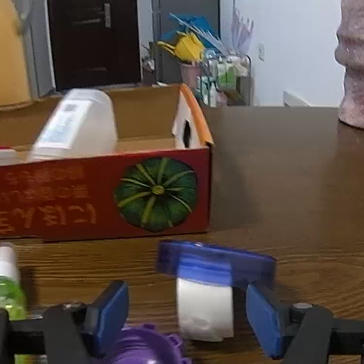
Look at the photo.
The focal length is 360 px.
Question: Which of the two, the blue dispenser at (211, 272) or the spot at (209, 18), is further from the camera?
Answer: It's the spot at (209, 18).

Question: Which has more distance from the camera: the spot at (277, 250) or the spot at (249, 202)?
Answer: That would be the spot at (249, 202).

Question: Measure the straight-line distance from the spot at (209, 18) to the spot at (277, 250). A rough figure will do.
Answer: The distance is about 2922mm.

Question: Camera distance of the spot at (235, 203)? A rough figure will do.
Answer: That's 314mm.

